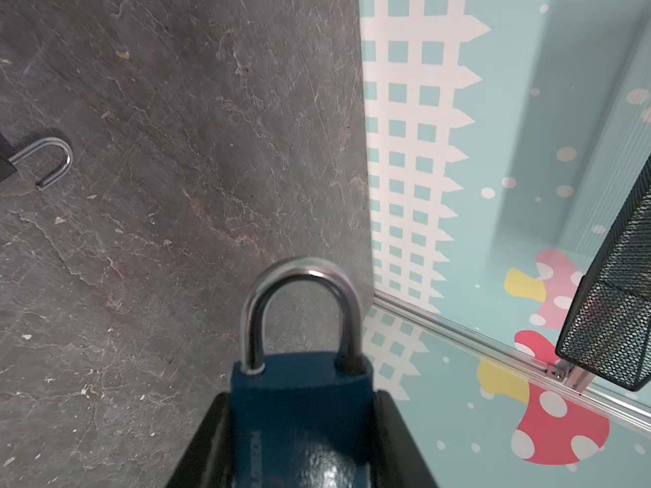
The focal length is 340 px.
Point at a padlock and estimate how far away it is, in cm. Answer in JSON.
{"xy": [302, 397], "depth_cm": 7.9}
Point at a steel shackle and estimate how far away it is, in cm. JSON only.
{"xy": [298, 269], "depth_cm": 8.1}
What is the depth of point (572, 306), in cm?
47.5
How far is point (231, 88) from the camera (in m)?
0.315
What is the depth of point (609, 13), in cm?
36.2
